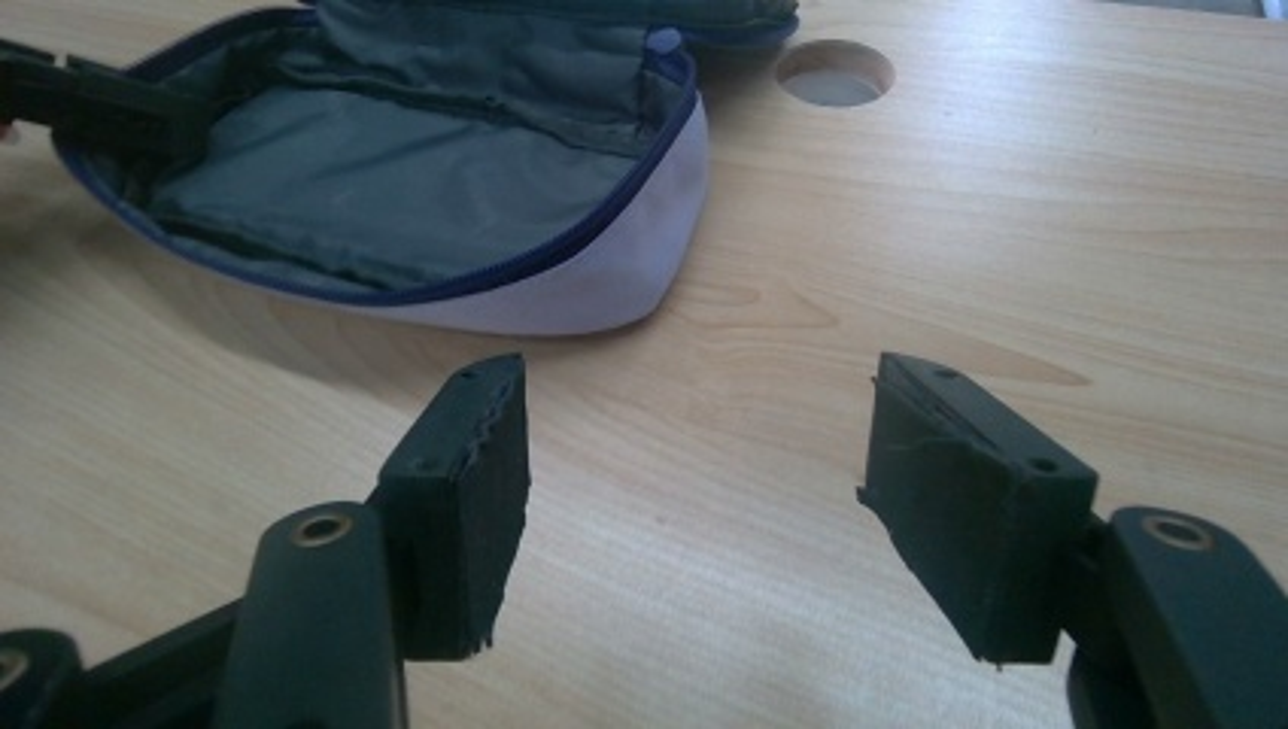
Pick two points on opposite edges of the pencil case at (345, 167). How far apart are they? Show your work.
Real size: about 21.9 cm
Endpoints: (68, 167), (706, 167)
Size in pixels = 706 - 68 = 638 px
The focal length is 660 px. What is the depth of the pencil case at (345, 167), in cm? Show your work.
Depth = focal length * real size / size in pixels = 660 * 21.9 / 638 = 22.7 cm
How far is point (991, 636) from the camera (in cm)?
7.2
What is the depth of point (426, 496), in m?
0.069
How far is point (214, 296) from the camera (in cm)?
23.0
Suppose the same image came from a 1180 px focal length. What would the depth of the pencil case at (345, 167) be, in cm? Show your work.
Depth = focal length * real size / size in pixels = 1180 * 21.9 / 638 = 40.5 cm
